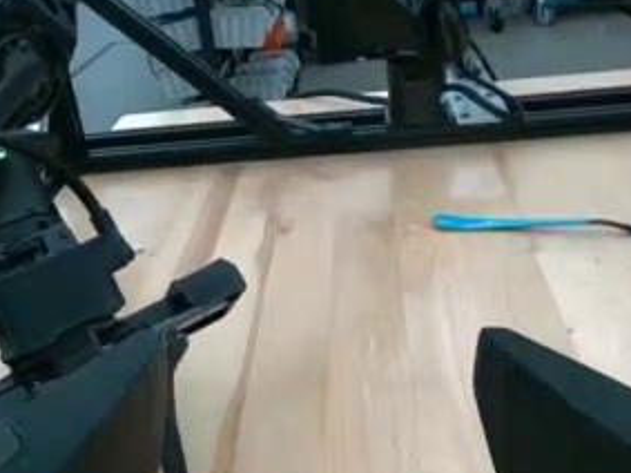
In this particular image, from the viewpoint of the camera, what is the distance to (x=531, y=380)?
0.090 meters

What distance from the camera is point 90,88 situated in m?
3.170

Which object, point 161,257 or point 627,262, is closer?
point 627,262

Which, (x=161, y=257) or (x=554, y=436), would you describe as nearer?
(x=554, y=436)

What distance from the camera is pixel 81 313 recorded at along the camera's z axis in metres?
0.287

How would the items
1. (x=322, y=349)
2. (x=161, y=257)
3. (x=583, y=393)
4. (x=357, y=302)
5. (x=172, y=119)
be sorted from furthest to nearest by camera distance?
(x=172, y=119) → (x=161, y=257) → (x=357, y=302) → (x=322, y=349) → (x=583, y=393)

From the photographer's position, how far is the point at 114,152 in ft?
2.230

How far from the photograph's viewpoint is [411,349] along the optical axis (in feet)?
1.358

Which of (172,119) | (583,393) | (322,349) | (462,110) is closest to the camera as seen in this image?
(583,393)

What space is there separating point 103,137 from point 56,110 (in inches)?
2.39

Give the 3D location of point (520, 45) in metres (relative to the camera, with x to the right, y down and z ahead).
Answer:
(0.806, -0.758, 2.944)

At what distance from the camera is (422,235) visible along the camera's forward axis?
52.1 cm

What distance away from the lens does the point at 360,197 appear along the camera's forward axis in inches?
22.89

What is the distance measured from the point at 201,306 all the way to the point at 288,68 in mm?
2281

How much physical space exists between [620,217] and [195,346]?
30.7 centimetres

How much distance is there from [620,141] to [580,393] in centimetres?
59.5

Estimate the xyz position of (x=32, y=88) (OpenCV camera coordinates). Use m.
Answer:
(-0.131, -0.068, 0.320)

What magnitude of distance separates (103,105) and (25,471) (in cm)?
303.2

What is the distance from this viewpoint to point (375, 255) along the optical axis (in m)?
0.502

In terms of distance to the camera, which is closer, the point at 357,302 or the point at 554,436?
the point at 554,436

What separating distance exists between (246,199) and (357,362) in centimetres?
22.9

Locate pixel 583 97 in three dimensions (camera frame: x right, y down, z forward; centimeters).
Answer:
(24.1, -12.7, 67.8)

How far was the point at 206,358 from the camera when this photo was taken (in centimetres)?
42.0
